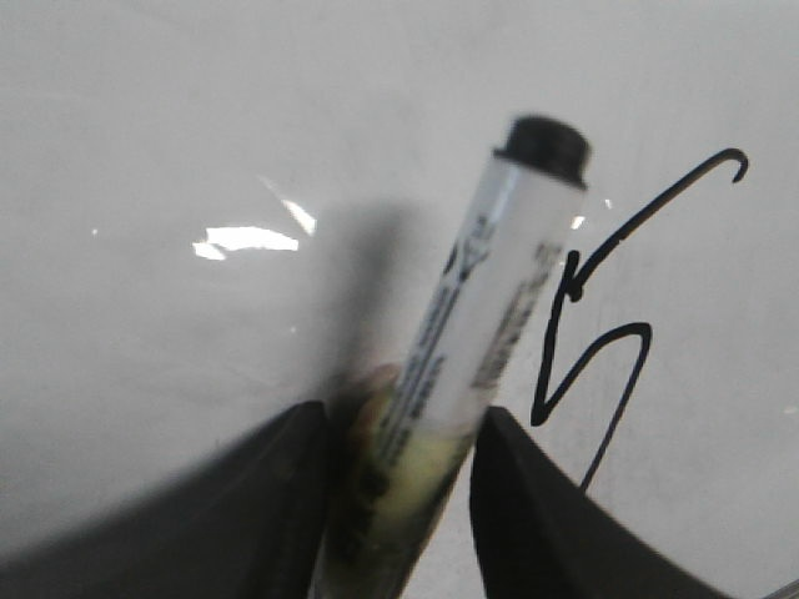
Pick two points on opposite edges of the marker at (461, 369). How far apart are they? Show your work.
True span ≈ 1.5 cm
Endpoints: (412, 347), (497, 386)
Span in the image = √((497 − 412)² + (386 − 347)²) = 94 px
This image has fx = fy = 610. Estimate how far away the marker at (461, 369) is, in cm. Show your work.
Depth = focal length × true span ÷ span in the image = 610 × 1.5 ÷ 94 = 9.7 cm
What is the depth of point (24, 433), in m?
0.097
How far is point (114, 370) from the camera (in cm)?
10.1
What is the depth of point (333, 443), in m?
0.121
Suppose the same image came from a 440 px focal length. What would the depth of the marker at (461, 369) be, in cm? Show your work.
Depth = focal length × true span ÷ span in the image = 440 × 1.5 ÷ 94 = 7.0 cm
